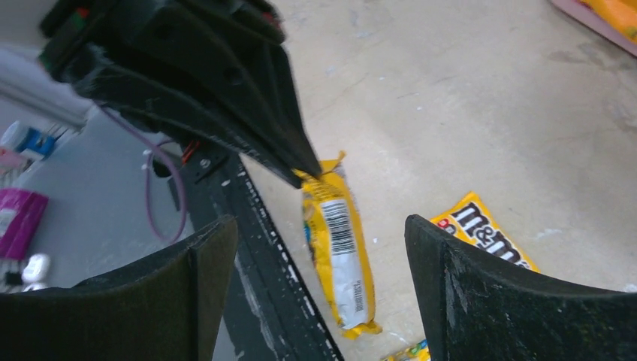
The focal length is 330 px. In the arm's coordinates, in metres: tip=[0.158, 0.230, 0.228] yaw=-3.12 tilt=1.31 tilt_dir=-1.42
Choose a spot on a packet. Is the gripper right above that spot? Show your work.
Packet: at (330, 210)
Where the gripper would land: (351, 236)
Error right in the picture ≈ -0.009 m
Error up in the picture ≈ 0.013 m
Picture right, in the arm's axes = (cos(yaw), sin(yaw)) = (cos(-3.12), sin(-3.12)) = (-1.000, -0.022)
Picture up, in the arm's axes = (-sin(yaw), cos(yaw)) = (0.022, -1.000)
Move = error right × picture right + error up × picture up = -0.009 × (-1.000, -0.022) + 0.013 × (0.022, -1.000) = (0.009, -0.013) m
New position = tip + move = (0.158, 0.230) + (0.009, -0.013) = (0.167, 0.217) m
Length of the move = √(0.009² + (-0.013)²) = 0.016 m
Lined up (within 0.02 m)? 0.016 < 0.02, so yes
